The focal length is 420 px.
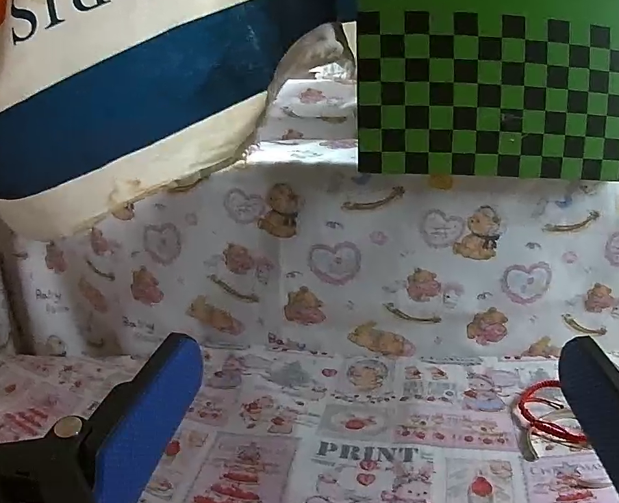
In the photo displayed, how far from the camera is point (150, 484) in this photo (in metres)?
0.199

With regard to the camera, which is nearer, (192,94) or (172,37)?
(172,37)

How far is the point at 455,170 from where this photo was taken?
0.223 metres

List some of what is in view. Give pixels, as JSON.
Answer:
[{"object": "red cord bracelet", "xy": [545, 416]}]

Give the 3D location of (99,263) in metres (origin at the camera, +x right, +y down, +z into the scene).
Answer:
(-0.184, 0.014, 0.334)

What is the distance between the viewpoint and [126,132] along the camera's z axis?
0.801 ft

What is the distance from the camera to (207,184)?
0.933 feet

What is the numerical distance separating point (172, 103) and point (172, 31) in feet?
0.154

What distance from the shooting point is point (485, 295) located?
0.885 feet

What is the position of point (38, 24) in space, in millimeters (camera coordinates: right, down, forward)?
(-163, -122, 179)

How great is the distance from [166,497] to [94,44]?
255 mm

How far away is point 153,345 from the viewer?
1.142ft

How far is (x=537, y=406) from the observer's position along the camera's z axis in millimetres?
226

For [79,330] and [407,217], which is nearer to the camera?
[407,217]

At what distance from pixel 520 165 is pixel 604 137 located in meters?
0.057

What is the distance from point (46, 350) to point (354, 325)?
0.317 m

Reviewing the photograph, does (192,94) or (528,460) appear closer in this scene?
(528,460)

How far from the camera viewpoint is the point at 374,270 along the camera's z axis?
0.281m
